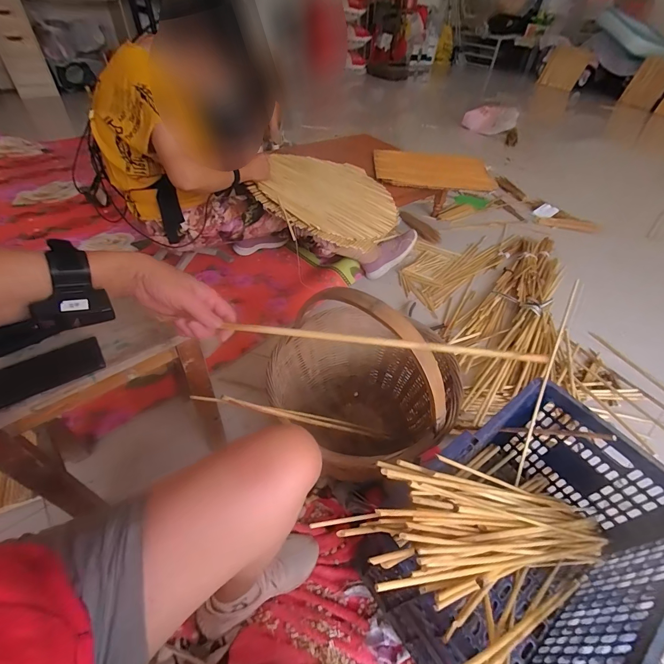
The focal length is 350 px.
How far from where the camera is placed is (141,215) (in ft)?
3.58

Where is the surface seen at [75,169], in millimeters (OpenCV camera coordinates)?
(-1475, -931, 1981)

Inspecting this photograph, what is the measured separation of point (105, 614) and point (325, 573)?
18.12 inches

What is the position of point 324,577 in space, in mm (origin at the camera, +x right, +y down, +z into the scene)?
(-15, 498, 699)

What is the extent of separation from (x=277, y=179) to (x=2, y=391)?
1039 mm

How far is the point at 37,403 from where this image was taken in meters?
0.47

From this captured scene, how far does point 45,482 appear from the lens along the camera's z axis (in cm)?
55.6

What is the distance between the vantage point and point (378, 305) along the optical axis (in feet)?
2.00

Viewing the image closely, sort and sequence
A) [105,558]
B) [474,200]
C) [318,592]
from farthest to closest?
[474,200], [318,592], [105,558]

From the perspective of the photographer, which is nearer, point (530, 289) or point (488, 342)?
point (488, 342)

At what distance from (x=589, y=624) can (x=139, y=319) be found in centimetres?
90.8

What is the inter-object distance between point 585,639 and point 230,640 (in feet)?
1.93

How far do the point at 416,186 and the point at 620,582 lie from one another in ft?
4.85

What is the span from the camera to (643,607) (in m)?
0.51

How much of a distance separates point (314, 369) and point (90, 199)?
156.3 cm

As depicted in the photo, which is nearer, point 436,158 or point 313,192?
point 313,192

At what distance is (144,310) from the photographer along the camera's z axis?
59.8cm

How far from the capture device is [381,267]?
4.613 ft

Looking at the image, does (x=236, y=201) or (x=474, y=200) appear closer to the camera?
(x=236, y=201)

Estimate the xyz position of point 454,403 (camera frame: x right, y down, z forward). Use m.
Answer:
(0.279, 0.162, 0.784)

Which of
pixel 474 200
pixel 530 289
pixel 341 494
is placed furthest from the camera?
pixel 474 200

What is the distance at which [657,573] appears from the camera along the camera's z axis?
21.51 inches

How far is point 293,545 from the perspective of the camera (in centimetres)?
71.1
